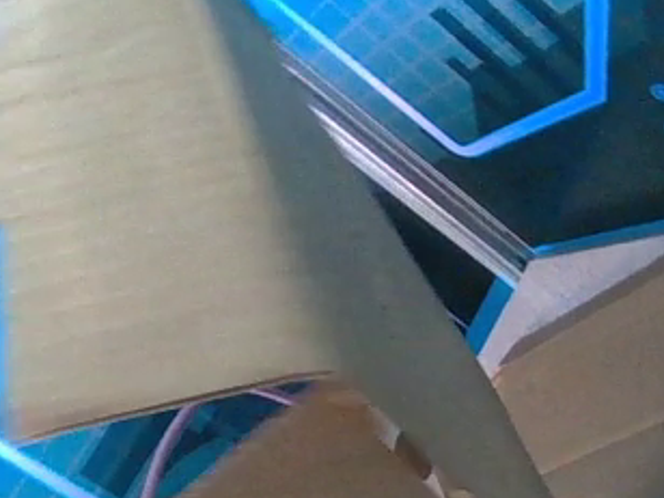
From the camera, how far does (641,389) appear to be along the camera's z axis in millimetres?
679

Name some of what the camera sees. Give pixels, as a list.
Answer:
- box [315, 434]

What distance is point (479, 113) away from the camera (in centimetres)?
86.7

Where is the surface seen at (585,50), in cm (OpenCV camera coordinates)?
(20.5, -16.1, 72.3)

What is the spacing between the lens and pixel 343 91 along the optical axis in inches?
37.81

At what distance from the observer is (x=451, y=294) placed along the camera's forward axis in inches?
40.56

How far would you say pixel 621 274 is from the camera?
2.734ft

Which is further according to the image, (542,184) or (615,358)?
(542,184)

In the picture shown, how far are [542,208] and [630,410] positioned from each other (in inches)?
12.83

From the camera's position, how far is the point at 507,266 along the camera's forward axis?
103.1cm

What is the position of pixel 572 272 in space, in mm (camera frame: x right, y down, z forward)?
(251, 26, 914)

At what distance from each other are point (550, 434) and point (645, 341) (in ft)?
0.36

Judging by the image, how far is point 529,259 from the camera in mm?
1031

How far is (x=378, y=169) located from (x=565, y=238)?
0.22m

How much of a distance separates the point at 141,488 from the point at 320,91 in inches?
18.56

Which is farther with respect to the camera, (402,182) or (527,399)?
(402,182)

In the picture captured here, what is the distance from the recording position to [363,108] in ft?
3.18
